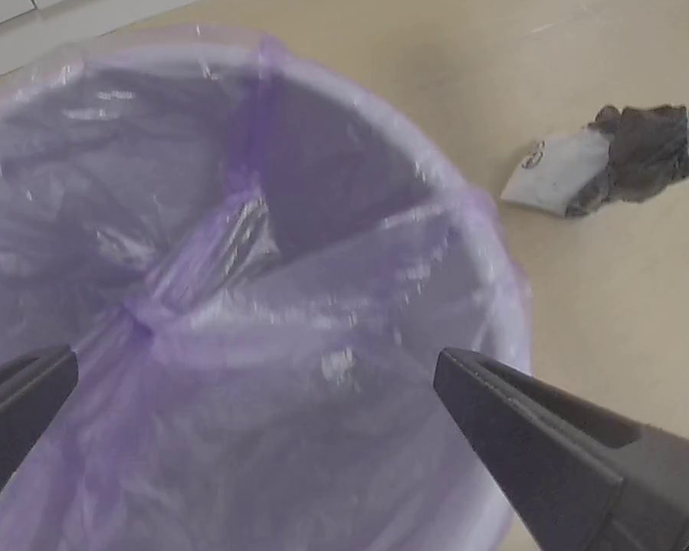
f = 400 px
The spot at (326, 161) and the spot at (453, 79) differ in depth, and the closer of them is the spot at (326, 161).
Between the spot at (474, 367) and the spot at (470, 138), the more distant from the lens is the spot at (470, 138).
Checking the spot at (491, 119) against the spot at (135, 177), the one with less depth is the spot at (135, 177).
